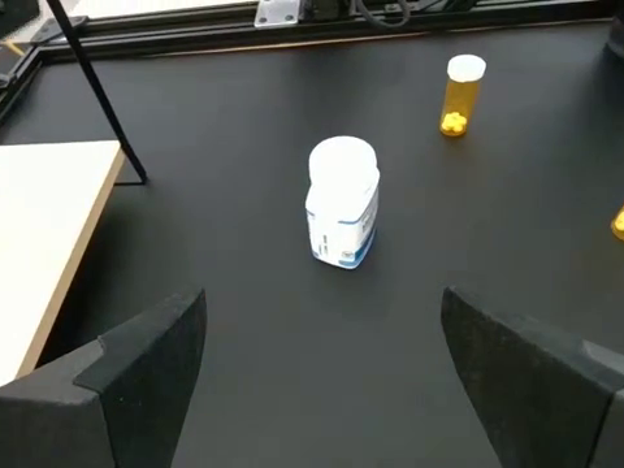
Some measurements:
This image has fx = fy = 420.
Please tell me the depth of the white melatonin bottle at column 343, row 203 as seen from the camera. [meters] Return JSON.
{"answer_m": 0.255}
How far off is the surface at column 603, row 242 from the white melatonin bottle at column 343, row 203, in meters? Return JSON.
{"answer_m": 0.189}
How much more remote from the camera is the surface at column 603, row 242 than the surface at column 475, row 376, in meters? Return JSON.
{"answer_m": 0.208}
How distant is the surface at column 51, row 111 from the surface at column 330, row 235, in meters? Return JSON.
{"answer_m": 0.380}
